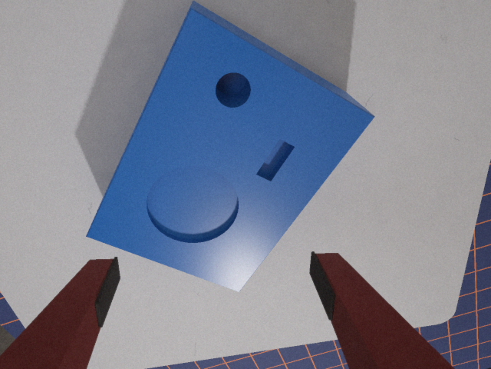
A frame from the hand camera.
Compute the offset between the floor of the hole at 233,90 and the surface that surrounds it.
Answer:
Approx. 2cm
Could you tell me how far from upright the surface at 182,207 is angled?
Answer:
Approx. 90 degrees
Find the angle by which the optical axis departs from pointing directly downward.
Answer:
Approx. 31 degrees
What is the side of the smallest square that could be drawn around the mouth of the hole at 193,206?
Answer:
Approx. 5cm
